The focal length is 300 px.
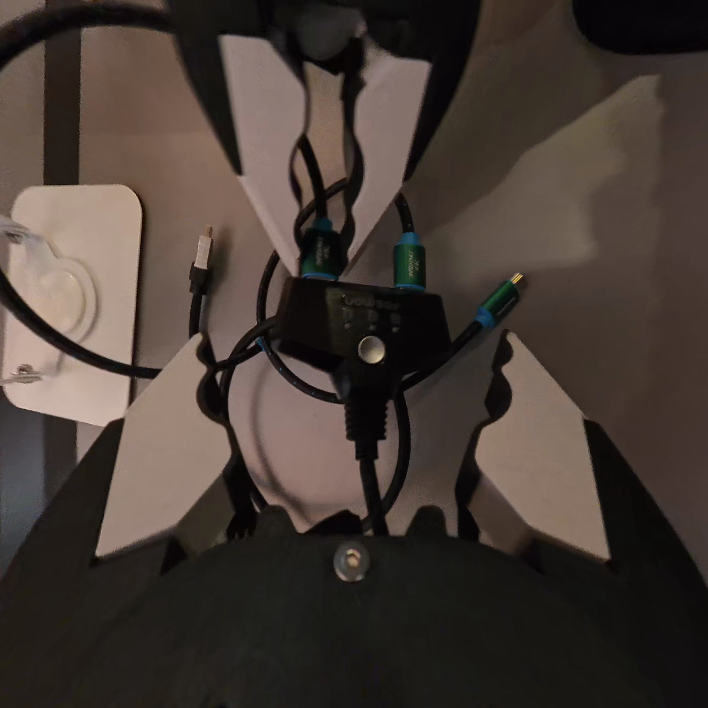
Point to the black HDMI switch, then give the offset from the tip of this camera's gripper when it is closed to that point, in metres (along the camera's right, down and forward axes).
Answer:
(360, 325), offset (0.003, 0.001, 0.000)

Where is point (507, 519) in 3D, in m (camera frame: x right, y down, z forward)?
(0.031, 0.034, 0.060)

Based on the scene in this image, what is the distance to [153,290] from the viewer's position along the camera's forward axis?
0.274 metres

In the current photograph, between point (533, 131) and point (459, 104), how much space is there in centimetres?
5.4

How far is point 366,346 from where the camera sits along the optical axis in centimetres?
15.0

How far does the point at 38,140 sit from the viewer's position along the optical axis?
0.992ft

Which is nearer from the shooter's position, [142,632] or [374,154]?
[142,632]

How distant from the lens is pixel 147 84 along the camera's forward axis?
271 millimetres

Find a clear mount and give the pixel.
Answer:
(76, 298)

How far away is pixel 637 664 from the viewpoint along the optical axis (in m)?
0.042

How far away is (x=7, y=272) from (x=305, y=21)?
0.412 metres

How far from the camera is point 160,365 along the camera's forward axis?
0.274m

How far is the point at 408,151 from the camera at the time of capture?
4.87 inches

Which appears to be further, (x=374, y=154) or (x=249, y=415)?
(x=249, y=415)

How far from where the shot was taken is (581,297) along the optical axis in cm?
19.4

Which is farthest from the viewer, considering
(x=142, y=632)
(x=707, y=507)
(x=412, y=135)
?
(x=707, y=507)

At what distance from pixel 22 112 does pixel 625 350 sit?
584 millimetres

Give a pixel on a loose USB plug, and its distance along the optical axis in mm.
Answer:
(203, 253), 234 mm

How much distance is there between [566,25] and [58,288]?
0.459 meters

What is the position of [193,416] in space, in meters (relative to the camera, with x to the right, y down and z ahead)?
(-0.044, 0.017, 0.082)
